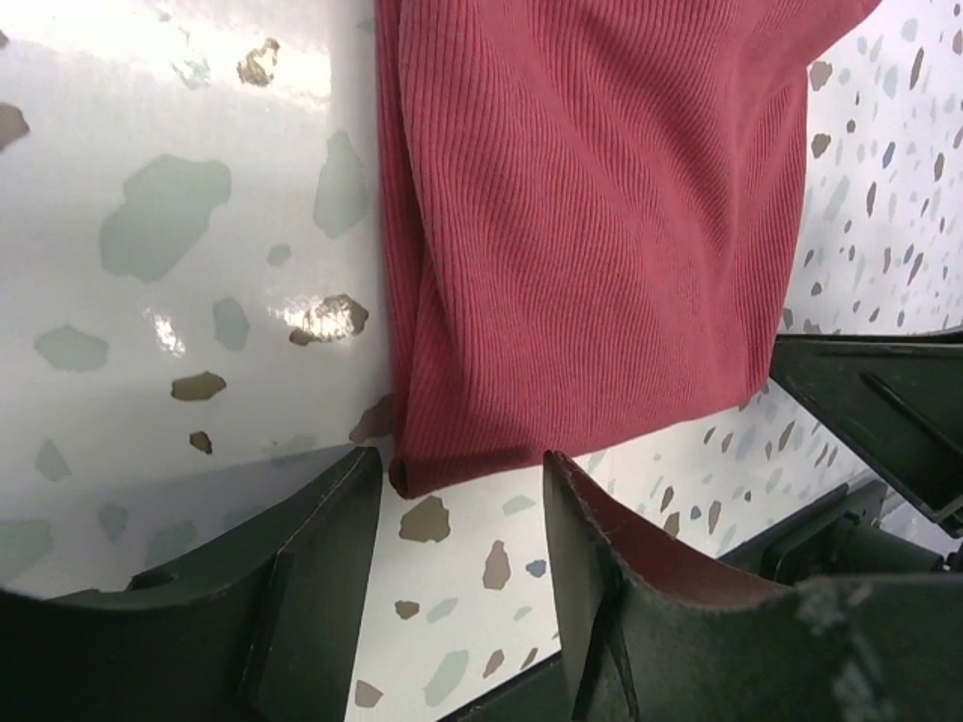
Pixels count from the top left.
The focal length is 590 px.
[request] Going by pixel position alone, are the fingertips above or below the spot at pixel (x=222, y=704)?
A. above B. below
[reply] A. above
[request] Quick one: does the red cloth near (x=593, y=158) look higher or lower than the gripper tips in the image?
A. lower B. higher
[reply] B. higher
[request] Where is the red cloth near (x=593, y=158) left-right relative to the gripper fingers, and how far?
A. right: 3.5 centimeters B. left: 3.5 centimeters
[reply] A. right: 3.5 centimeters
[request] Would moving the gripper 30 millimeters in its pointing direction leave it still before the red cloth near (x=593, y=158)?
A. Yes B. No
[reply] A. Yes
